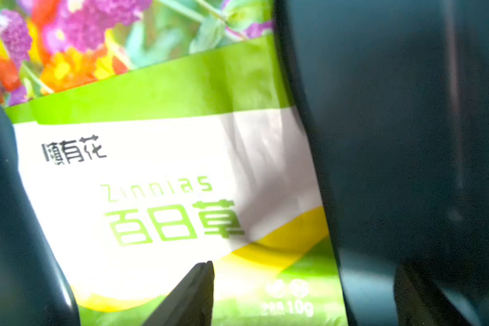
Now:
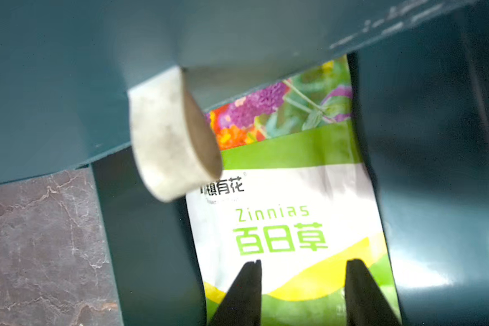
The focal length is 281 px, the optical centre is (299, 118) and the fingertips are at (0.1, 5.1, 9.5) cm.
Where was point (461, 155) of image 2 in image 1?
[420, 87]
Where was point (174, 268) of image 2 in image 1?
out of view
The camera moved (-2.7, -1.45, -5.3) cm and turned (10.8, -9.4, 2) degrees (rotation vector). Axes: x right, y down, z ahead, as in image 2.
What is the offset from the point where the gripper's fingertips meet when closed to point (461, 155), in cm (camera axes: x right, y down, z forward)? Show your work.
Same point in image 1: (420, 87)
Lens distortion: small, but non-square pixels can throw off triangulation
Estimated depth ≈ 13.9 cm
Right of the camera = (x - centre x) · depth / focal length = (461 - 299) · 13.9 / 281 = 8.0 cm
Down from the camera = (y - centre y) · depth / focal length = (155 - 118) · 13.9 / 281 = 1.8 cm
Offset = (right, down, depth) - fingertips = (8.0, 1.8, 13.9) - (0.1, 5.1, 9.5) = (7.9, -3.3, 4.4) cm
Would closing now pinch that exact spot? no
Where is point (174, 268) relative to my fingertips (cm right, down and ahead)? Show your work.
Same point in image 1: out of view, so can't triangulate
Estimated depth ≈ 16.8 cm
Right of the camera ≈ -7.5 cm
Down from the camera ≈ 8.4 cm
Offset = (right, down, depth) - fingertips = (-7.5, 8.4, 16.8) - (0.1, 5.1, 9.5) = (-7.6, 3.3, 7.3) cm
Would closing now pinch that exact spot? no
